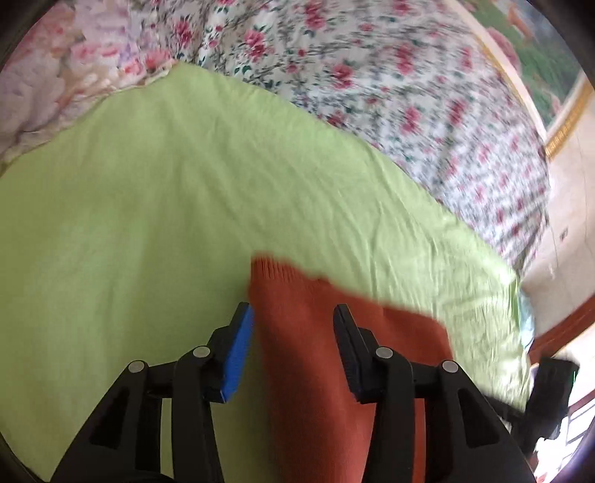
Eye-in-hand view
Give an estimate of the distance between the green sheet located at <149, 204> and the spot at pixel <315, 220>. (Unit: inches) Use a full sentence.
The estimated distance from the spot at pixel <315, 220> to the green sheet located at <149, 204> is 7 in.
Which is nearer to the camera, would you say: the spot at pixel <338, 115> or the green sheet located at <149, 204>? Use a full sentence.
Between the spot at pixel <338, 115> and the green sheet located at <149, 204>, the lens is nearest to the green sheet located at <149, 204>.
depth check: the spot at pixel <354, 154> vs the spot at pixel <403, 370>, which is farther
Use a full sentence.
Comparing the spot at pixel <354, 154> with the spot at pixel <403, 370>, the object at greater depth is the spot at pixel <354, 154>.
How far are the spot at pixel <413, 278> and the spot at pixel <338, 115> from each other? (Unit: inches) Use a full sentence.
A string stretched from the spot at pixel <413, 278> to the spot at pixel <338, 115> would measure 12 in.
